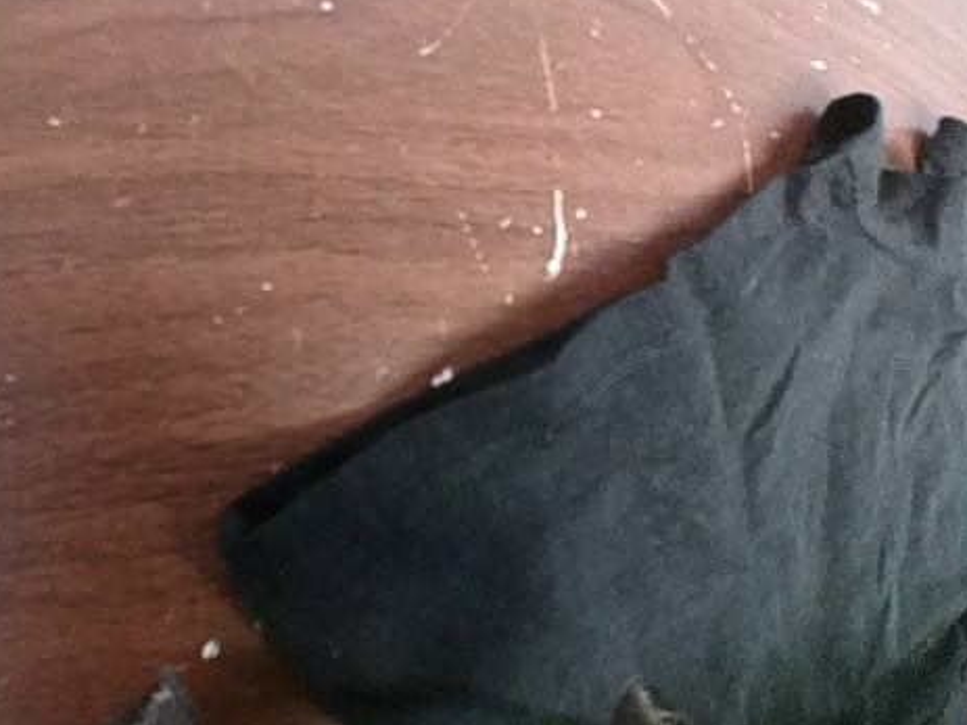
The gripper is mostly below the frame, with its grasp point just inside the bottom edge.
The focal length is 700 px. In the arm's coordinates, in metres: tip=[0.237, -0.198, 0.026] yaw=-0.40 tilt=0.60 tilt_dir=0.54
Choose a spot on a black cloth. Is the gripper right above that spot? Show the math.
Black cloth: pixel (711, 508)
Going straight down, the gripper lands at: (365, 677)
Error right in the image ≈ 0.077 m
Error up in the image ≈ 0.023 m
Image right, in the arm's axes = (cos(yaw), sin(yaw)) = (cos(-0.40), sin(-0.40)) = (0.921, -0.389)
Image up, in the arm's axes = (-sin(yaw), cos(yaw)) = (0.389, 0.921)
Move = error right × image right + error up × image up = 0.077 × (0.921, -0.389) + 0.023 × (0.389, 0.921) = (0.080, -0.009) m
Target = tip + move = (0.237, -0.198) + (0.080, -0.009) = (0.317, -0.207) m
Length of the move = √(0.080² + (-0.009)²) = 0.081 m
Lined up (within 0.02 m)? 0.081 ≥ 0.02, so no
